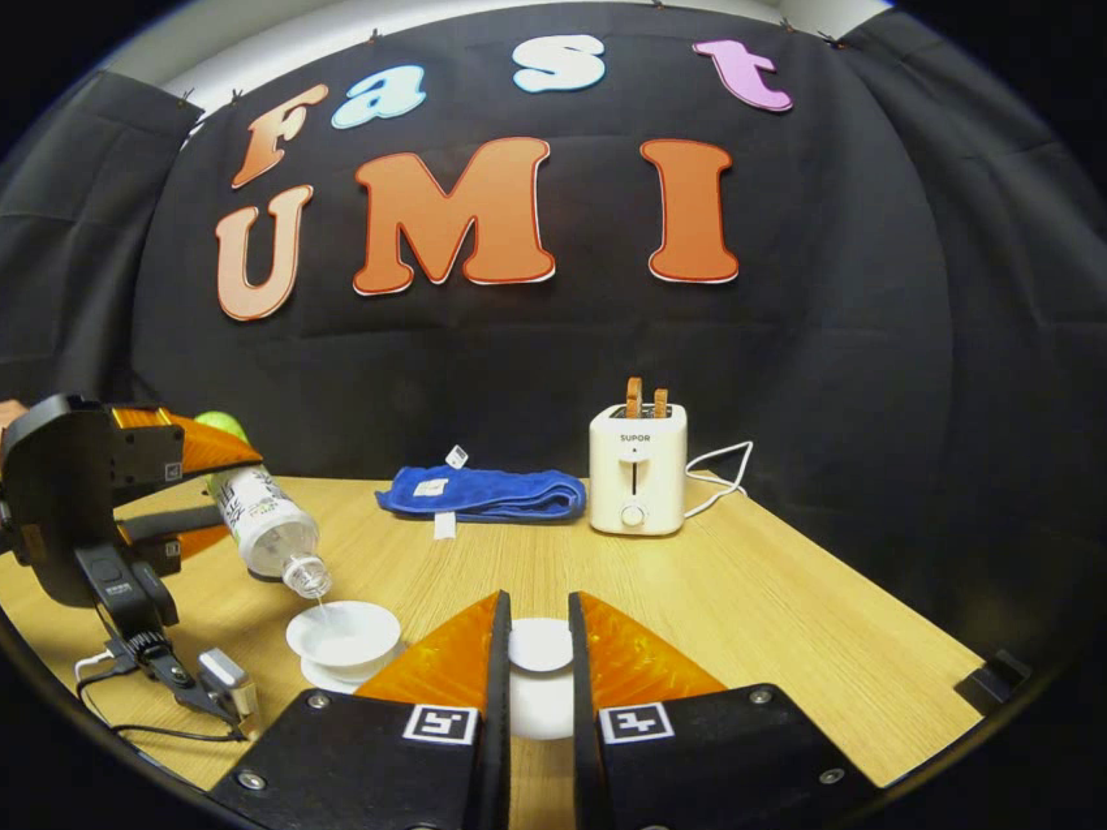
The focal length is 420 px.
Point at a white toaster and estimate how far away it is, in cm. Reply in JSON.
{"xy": [636, 467], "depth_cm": 46.5}
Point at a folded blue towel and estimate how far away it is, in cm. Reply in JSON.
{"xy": [483, 494], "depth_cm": 60.2}
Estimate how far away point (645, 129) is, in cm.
54.2
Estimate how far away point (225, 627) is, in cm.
25.9
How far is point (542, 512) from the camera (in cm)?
54.7
